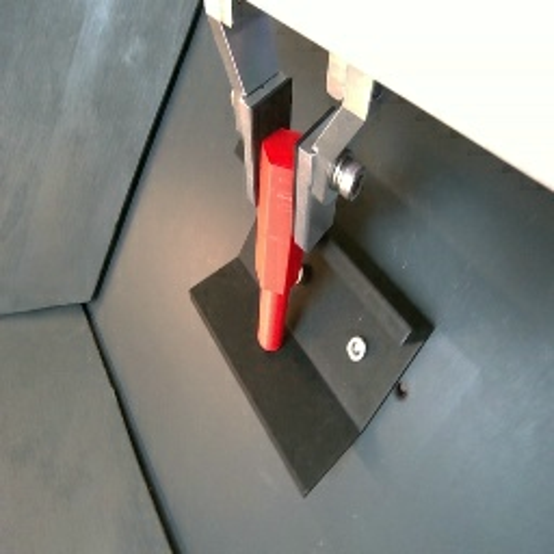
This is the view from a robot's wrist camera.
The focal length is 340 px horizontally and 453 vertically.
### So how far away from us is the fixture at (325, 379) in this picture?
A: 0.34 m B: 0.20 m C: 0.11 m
B

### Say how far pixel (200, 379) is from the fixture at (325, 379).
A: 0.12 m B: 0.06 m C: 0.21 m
A

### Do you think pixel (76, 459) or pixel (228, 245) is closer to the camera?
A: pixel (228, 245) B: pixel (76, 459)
A

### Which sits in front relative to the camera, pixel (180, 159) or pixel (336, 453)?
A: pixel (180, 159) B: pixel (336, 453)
B

